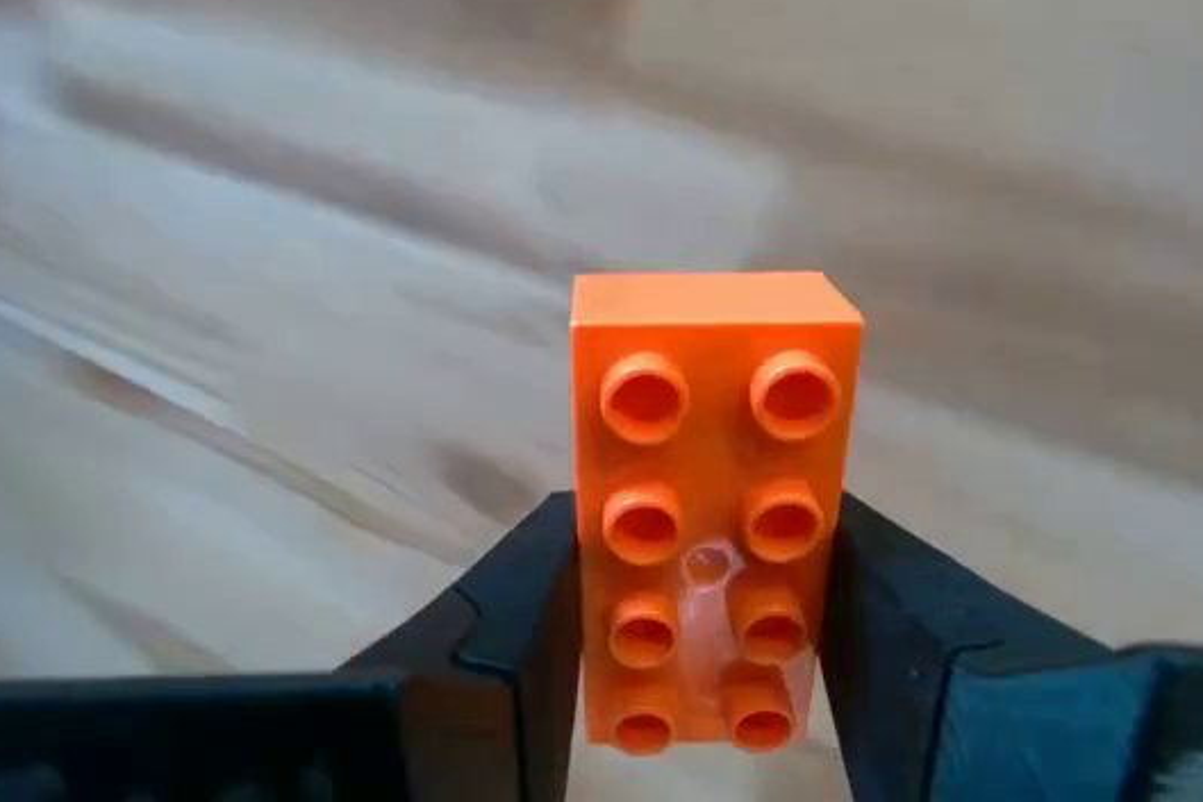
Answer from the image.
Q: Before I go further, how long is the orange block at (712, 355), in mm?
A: It's 61 millimetres long.
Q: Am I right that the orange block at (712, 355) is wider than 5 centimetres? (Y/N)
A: N
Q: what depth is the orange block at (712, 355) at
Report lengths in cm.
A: About 7.9 centimetres.
